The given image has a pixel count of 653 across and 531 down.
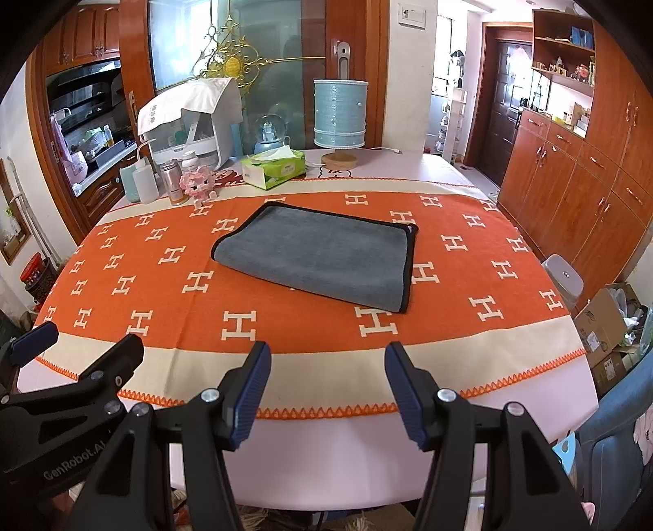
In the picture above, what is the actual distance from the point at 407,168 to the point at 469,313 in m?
0.50

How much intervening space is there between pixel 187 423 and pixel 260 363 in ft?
0.15

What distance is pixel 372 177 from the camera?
23.27 inches

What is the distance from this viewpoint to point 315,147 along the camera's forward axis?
810 mm

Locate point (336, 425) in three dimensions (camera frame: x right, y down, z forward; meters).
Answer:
(0.010, 0.146, 0.223)

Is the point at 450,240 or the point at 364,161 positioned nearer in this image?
the point at 450,240

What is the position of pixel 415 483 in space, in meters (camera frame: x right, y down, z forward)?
(0.087, 0.200, 0.174)

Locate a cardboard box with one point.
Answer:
(604, 323)

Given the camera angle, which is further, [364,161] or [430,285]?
[364,161]

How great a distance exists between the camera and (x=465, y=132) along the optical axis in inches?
95.04

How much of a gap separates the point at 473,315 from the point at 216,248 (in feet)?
1.29

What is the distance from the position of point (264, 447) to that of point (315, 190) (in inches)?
19.68

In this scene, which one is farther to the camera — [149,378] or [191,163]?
[191,163]

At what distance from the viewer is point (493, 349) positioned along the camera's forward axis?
0.881ft

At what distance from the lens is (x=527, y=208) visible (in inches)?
58.51

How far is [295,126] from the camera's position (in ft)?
2.45

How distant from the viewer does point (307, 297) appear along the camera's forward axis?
33.3cm

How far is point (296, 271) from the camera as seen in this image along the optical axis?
338 millimetres
